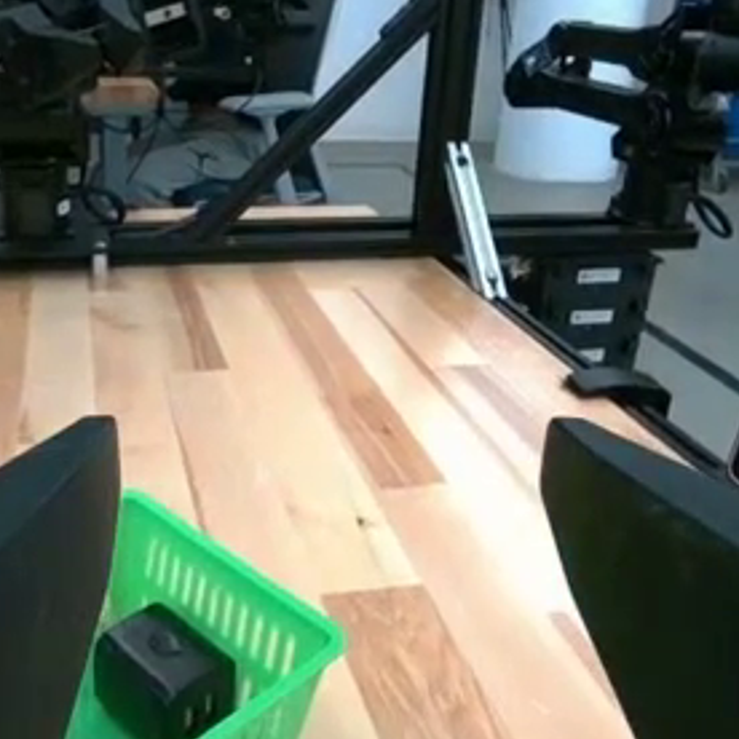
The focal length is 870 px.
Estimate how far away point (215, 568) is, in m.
0.30
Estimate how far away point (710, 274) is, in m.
3.31
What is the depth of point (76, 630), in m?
0.09
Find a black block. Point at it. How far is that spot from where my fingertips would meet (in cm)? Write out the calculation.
Where the fingertips would meet: at (338, 459), depth ≈ 11.0 cm
Black block: at (164, 670), depth ≈ 27.7 cm
Ahead = object depth − fingertip depth = 27.7 − 11.0 = 16.7 cm
Right of the fingertips ≈ -4.0 cm
Down from the fingertips ≈ 9.7 cm
Total distance = √(ahead² + right² + down²) = √(16.7² + (-4.0)² + 9.7²) = 19.7 cm
